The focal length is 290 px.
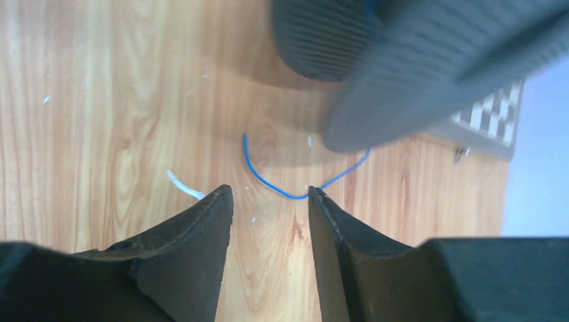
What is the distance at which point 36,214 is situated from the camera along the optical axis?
0.463 feet

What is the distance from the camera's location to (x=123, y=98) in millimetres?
160

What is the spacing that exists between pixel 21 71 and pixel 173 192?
0.310 ft

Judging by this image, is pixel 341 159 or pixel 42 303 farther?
pixel 341 159

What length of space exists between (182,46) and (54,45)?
0.06 metres

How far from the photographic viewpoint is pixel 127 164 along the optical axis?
163 mm

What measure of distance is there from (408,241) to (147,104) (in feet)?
1.04

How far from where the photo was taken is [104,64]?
0.15 metres

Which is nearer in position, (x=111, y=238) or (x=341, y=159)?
(x=111, y=238)

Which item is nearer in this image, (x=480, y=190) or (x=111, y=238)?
(x=111, y=238)

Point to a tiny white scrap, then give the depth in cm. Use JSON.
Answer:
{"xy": [181, 186], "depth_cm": 18.2}

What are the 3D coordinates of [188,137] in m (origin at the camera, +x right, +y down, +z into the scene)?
(-0.059, -0.014, 0.182)

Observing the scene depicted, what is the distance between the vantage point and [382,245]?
2.84 inches

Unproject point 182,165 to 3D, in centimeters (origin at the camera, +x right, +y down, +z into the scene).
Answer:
(-6.2, 0.4, 18.1)

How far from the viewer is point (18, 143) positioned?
0.444ft

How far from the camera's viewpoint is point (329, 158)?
10.10 inches

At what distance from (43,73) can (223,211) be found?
0.11 metres

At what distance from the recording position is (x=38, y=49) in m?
0.14
